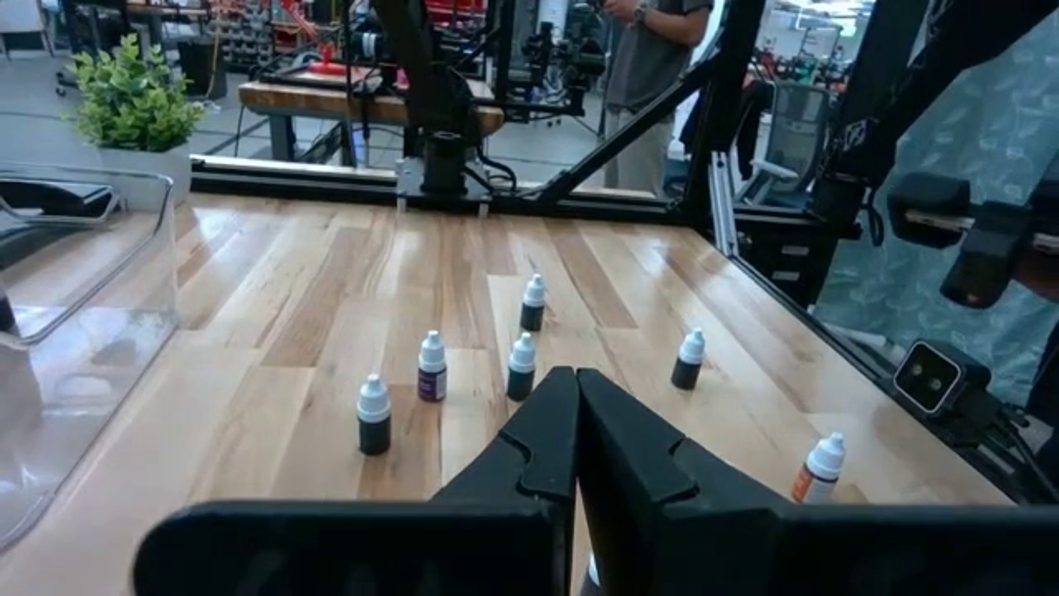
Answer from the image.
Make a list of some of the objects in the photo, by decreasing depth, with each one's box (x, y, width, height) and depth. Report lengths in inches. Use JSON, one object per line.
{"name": "black office chair", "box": [736, 81, 95, 128], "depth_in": 106.5}
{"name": "wooden workbench", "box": [238, 68, 267, 93], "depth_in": 50.7}
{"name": "green potted plant", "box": [69, 35, 136, 170], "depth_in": 22.2}
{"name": "small dropper bottle", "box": [520, 273, 26, 58], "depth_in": 17.8}
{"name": "small dropper bottle", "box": [670, 328, 35, 63], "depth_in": 15.8}
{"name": "wooden workbench", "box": [0, 197, 1006, 399], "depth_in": 15.7}
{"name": "small dropper bottle", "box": [506, 333, 30, 69], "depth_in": 14.3}
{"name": "small dropper bottle", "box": [417, 329, 30, 73], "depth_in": 13.9}
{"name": "small dropper bottle", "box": [791, 432, 55, 73], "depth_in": 11.9}
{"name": "small dropper bottle", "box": [357, 374, 34, 81], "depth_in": 11.8}
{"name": "clear plastic bin", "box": [0, 162, 177, 388], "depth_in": 10.7}

